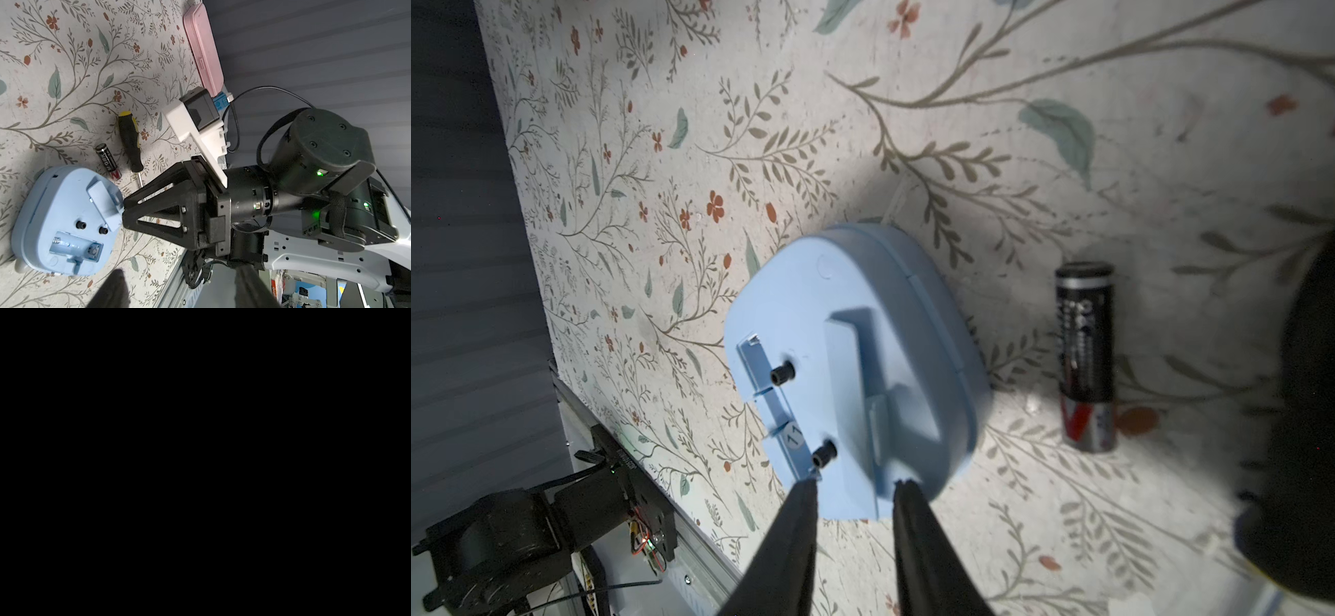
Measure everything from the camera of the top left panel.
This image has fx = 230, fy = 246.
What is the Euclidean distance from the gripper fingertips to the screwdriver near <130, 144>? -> Around 22.7 cm.
